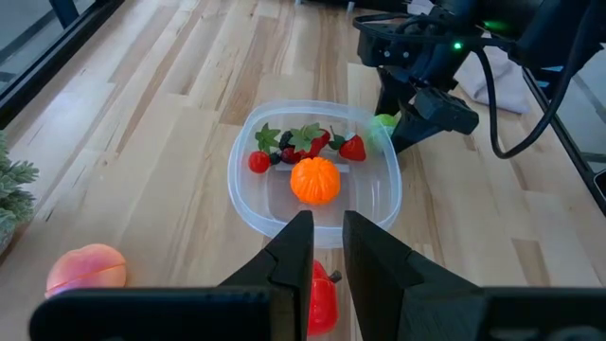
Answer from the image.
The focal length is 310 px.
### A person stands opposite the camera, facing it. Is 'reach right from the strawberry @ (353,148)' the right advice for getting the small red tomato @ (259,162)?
Yes.

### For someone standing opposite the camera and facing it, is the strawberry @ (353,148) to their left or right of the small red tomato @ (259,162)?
Left.

